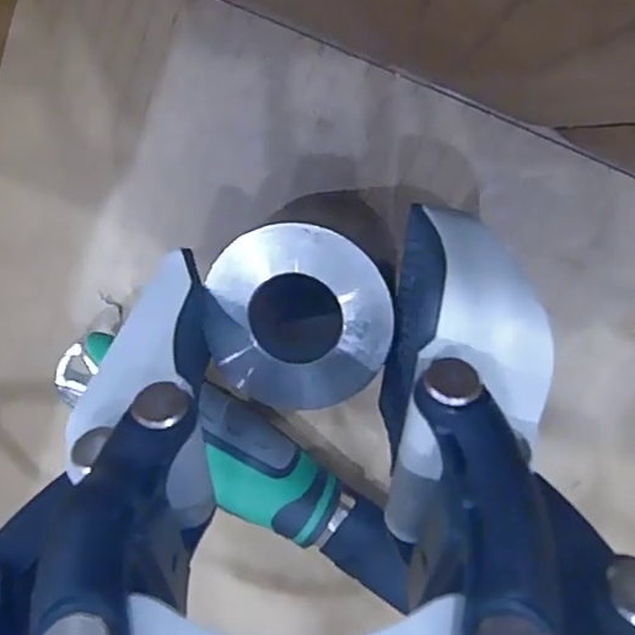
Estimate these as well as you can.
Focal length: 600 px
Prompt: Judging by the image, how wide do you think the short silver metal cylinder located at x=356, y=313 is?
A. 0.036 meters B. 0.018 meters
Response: A. 0.036 meters

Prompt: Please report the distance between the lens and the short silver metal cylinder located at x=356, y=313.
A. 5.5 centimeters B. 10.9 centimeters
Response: B. 10.9 centimeters

